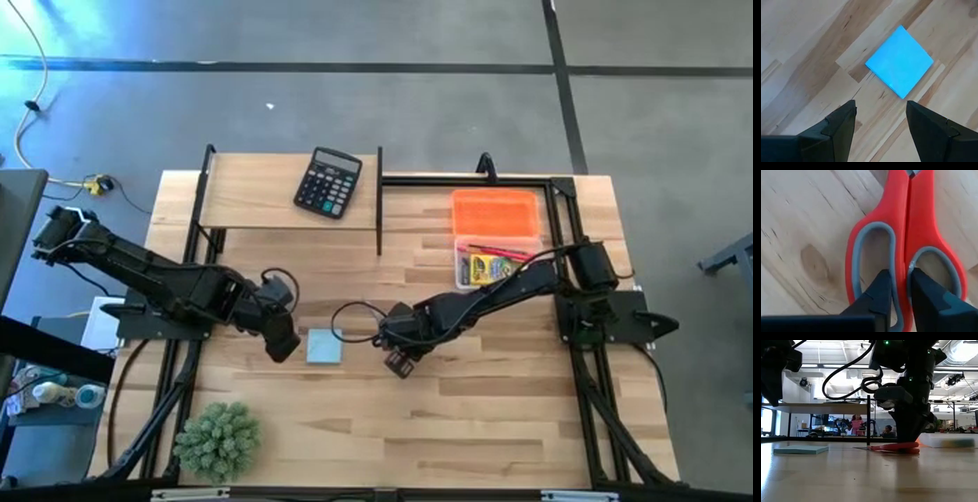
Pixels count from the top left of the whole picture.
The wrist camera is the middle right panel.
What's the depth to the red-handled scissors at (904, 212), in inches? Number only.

3.5

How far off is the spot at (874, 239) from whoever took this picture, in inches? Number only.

3.8

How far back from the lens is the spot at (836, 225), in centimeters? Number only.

10.0

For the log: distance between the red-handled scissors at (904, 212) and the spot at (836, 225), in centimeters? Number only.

3.7

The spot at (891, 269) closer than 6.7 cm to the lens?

No.

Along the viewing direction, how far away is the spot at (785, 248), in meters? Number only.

0.109

